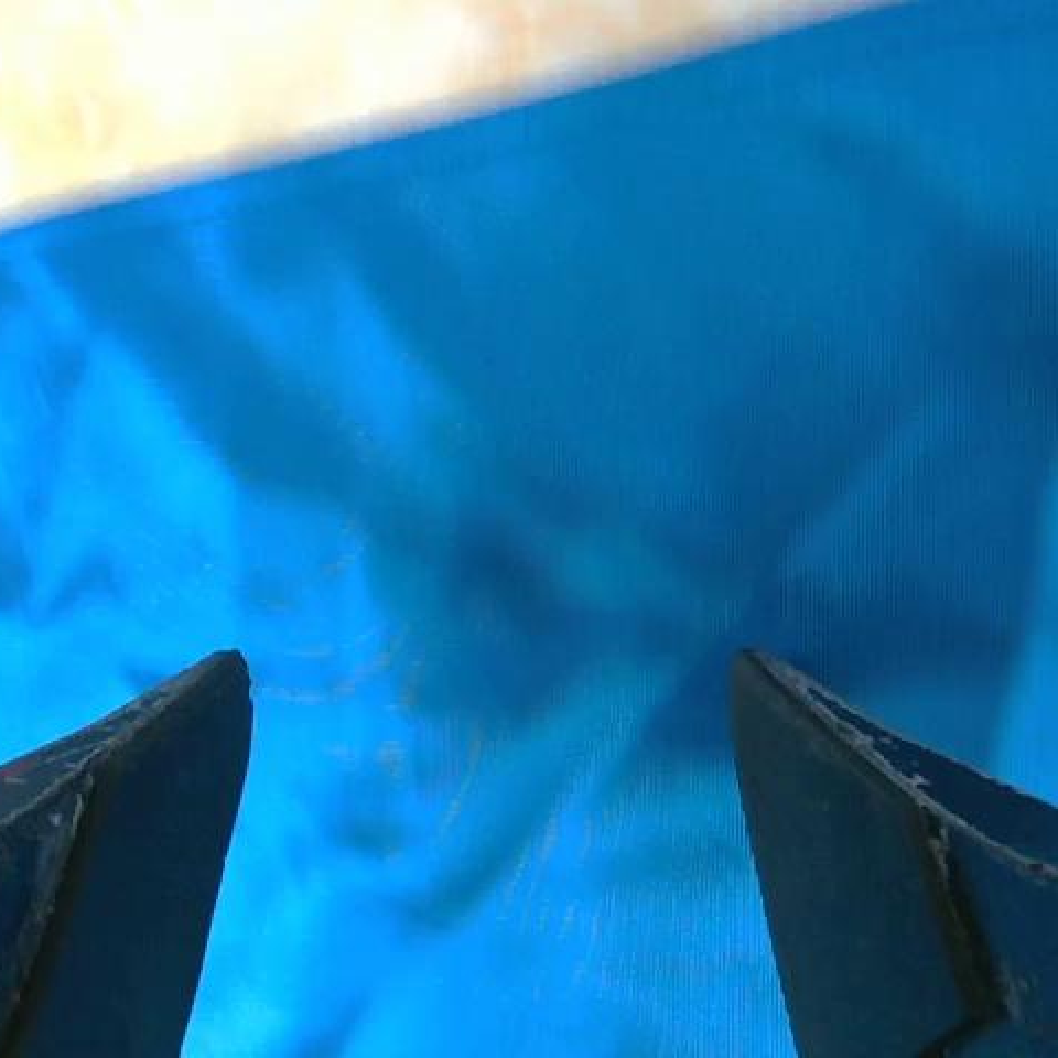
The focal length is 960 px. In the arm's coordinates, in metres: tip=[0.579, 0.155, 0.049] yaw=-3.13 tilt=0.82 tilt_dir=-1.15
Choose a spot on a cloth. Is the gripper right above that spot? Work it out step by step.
Cloth: at (834, 347)
Spot straight below the gripper: (534, 639)
Gap right in the image ≈ 0.049 m
Gap up in the image ≈ 0.049 m
Image right, in the arm's axes = (cos(yaw), sin(yaw)) = (cos(-3.13), sin(-3.13)) = (-1.000, -0.012)
Image up, in the arm's axes = (-sin(yaw), cos(yaw)) = (0.012, -1.000)
Move = gap right * image right + gap up * image up = 0.049 * (-1.000, -0.012) + 0.049 * (0.012, -1.000) = (-0.048, -0.050) m
Target = tip + move = (0.579, 0.155) + (-0.048, -0.050) = (0.531, 0.105) m
Length of the move = sqrt((-0.048)^2 + (-0.050)^2) = 0.069 m
Lined up (within 0.02 m)? 0.069 >= 0.02, so no
